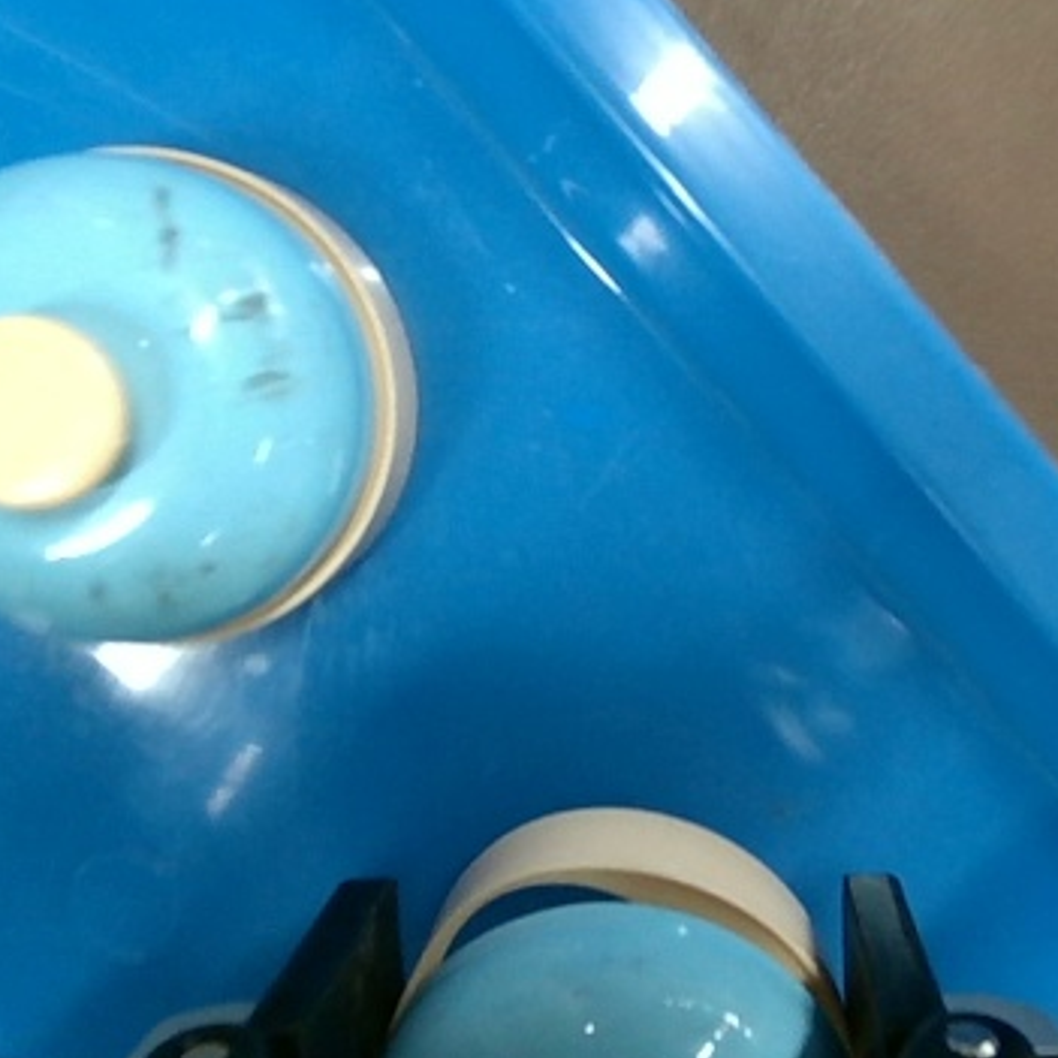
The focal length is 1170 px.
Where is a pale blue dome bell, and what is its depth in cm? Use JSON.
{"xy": [134, 369], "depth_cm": 12.2}
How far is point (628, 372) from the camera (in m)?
0.165
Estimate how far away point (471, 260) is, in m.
0.162
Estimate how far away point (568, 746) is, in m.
0.171
